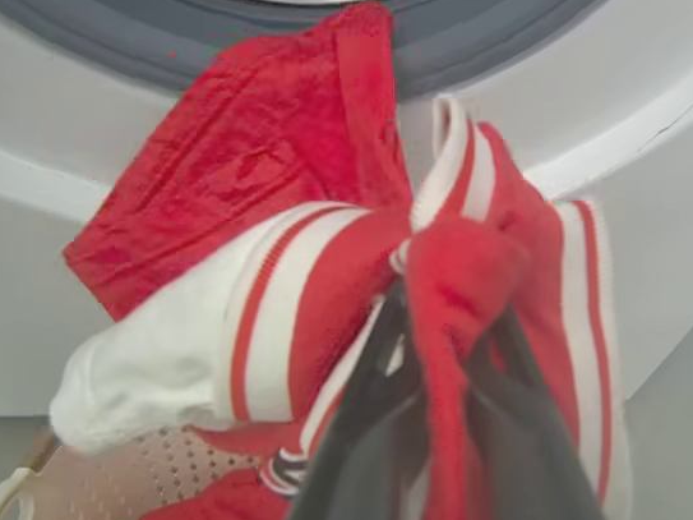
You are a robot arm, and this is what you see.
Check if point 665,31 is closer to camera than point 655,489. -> Yes.
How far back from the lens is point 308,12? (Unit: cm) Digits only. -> 34.4
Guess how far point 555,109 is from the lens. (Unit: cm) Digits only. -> 30.3
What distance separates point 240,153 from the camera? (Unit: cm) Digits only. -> 30.3
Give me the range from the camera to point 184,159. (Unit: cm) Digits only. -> 30.7
